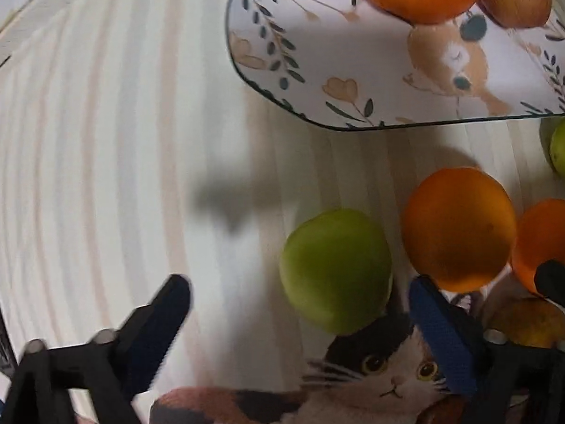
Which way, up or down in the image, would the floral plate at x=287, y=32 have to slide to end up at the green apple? down
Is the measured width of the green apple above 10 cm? no
